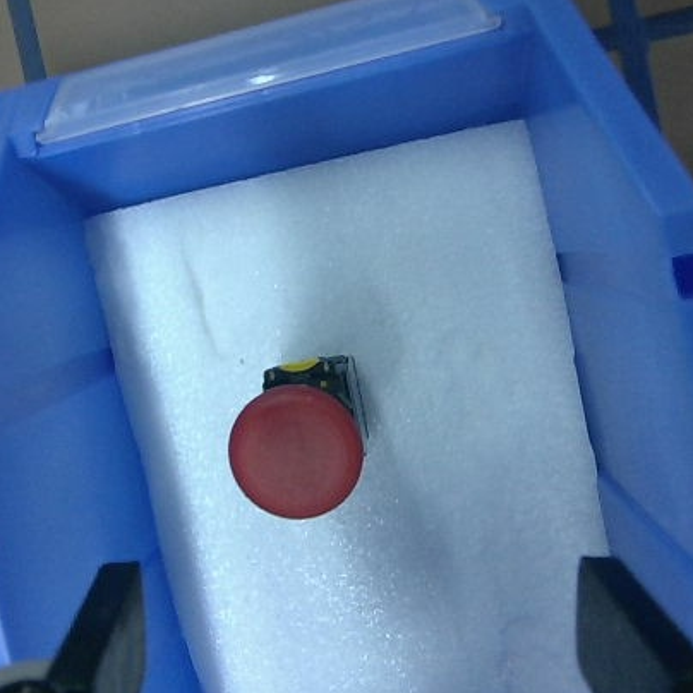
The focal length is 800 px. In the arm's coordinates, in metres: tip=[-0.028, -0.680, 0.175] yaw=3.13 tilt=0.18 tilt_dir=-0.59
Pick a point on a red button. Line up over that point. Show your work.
Red button: at (297, 448)
Where the gripper would land: (385, 449)
Gap right in the picture ≈ -0.021 m
Gap up in the picture ≈ 0.016 m
Picture right, in the arm's axes = (cos(yaw), sin(yaw)) = (cos(3.13), sin(3.13)) = (-1.000, 0.012)
Picture up, in the arm's axes = (-sin(yaw), cos(yaw)) = (-0.012, -1.000)
Move = gap right · picture right + gap up · picture up = -0.021 · (-1.000, 0.012) + 0.016 · (-0.012, -1.000) = (0.021, -0.016) m
Goal = tip + move = (-0.028, -0.680) + (0.021, -0.016) = (-0.007, -0.696) m
Length of the move = √(0.021² + (-0.016)²) = 0.026 m
Lined up before moving (within 0.02 m)? 0.026 ≥ 0.02, so no
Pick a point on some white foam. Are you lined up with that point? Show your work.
White foam: at (403, 259)
Where the gripper would land: (385, 449)
Gap right in the picture ≈ 0.008 m
Gap up in the picture ≈ 0.070 m
Picture right, in the arm's axes = (cos(yaw), sin(yaw)) = (cos(3.13), sin(3.13)) = (-1.000, 0.012)
Picture up, in the arm's axes = (-sin(yaw), cos(yaw)) = (-0.012, -1.000)
Move = gap right · picture right + gap up · picture up = 0.008 · (-1.000, 0.012) + 0.070 · (-0.012, -1.000) = (-0.009, -0.070) m
Goal = tip + move = (-0.028, -0.680) + (-0.009, -0.070) = (-0.037, -0.750) m
Length of the move = √((-0.009)² + (-0.070)²) = 0.071 m
Lined up (within 0.02 m)? 0.071 ≥ 0.02, so no
